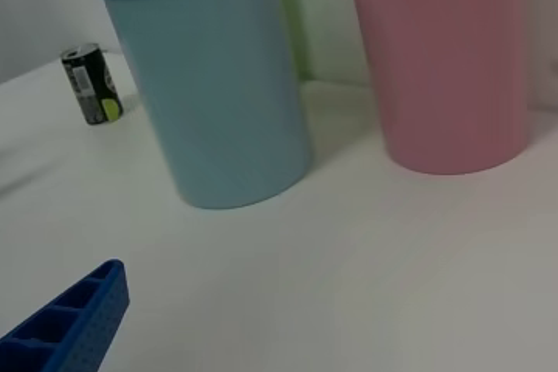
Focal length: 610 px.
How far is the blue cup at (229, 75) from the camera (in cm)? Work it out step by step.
Actual size ≈ 13.9 cm
Edges: (139, 93), (291, 63)
Size in the image = sqrt((291 - 139)^2 + (93 - 63)^2) = 155 px
Depth = focal length * actual size / size in the image = 610 * 13.9 / 155 = 54.7 cm
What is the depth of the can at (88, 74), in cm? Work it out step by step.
Actual size ≈ 10.6 cm
Edges: (78, 47), (106, 121)
Size in the image = sqrt((106 - 78)^2 + (121 - 47)^2) = 79 px
Depth = focal length * actual size / size in the image = 610 * 10.6 / 79 = 81.8 cm
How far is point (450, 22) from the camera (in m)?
0.473
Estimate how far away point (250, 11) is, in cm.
51.3
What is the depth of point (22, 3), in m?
1.245
